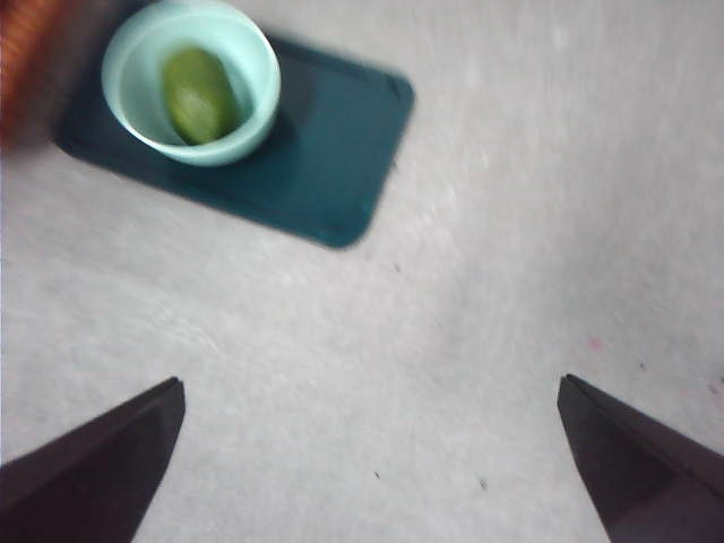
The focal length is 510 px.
With the gripper as reference, the teal bowl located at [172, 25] sits to the left.
The fingertips would draw even with the teal bowl after a forward move of thirty-two centimetres.
The vertical component of the teal bowl's offset from the gripper axis, in the wrist image, is ten centimetres up.
